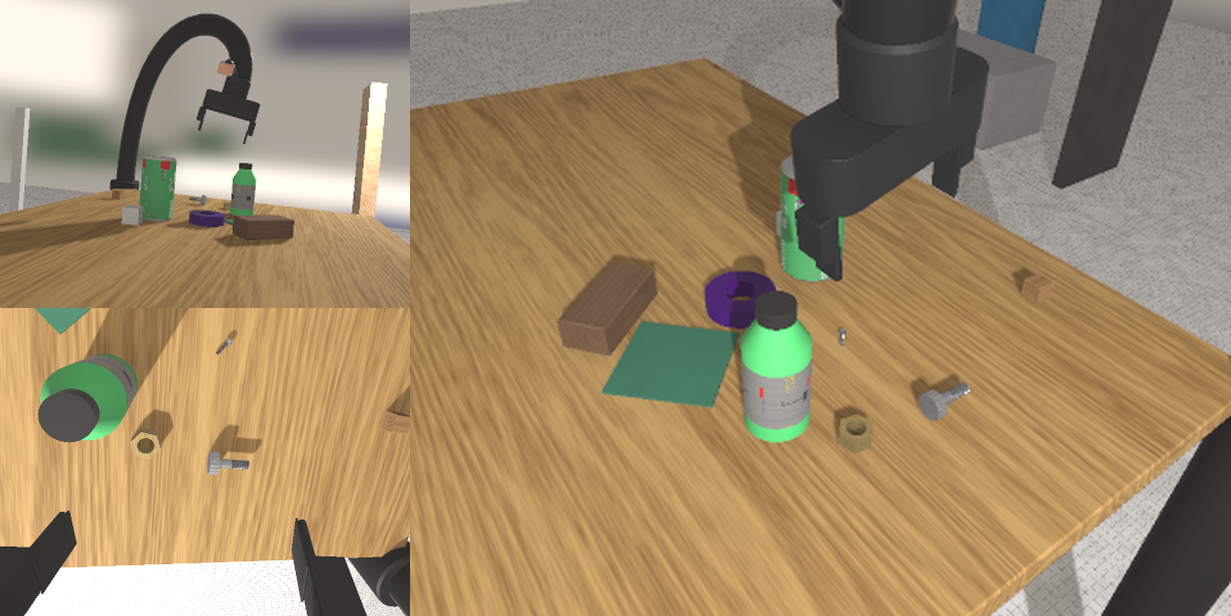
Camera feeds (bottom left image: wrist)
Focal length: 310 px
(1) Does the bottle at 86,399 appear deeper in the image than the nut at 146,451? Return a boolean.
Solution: false
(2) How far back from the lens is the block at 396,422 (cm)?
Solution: approx. 31.8 cm
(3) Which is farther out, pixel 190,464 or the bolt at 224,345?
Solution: pixel 190,464
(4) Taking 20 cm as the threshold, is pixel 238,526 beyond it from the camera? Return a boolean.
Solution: true
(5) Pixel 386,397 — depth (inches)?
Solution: approx. 12.8 in
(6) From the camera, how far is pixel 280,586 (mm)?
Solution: approx. 1425 mm
